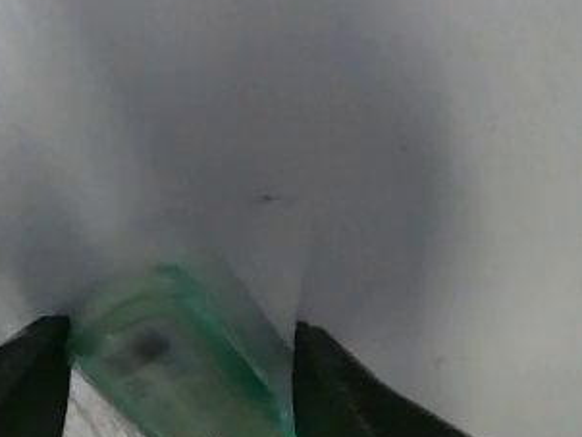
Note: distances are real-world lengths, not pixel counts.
Q: Please compute the straight-line distance between the spot at pixel (500, 197) and the spot at pixel (264, 18). Tell me briefly.
A: About 5.4 centimeters, straight-line.
Q: Distance from camera to the spot at pixel (561, 158): does it exceed 30 centimeters? Answer yes or no.
A: no
Q: From this vantage point, how far off is the spot at pixel (97, 29)? Tell me briefly.
A: I'd estimate 12.5 centimeters.
Q: Work out how far the spot at pixel (280, 422) is from the camera's viewpoint. Tell me briefly.
A: It's 14.8 centimeters away.
Q: Give the depth of the spot at pixel (557, 328) relative to the camera. Tell me briefly.
A: 15.5 centimeters.
Q: Report the depth value at the spot at pixel (500, 197). Tell me briefly.
A: The depth is 14.4 centimeters.
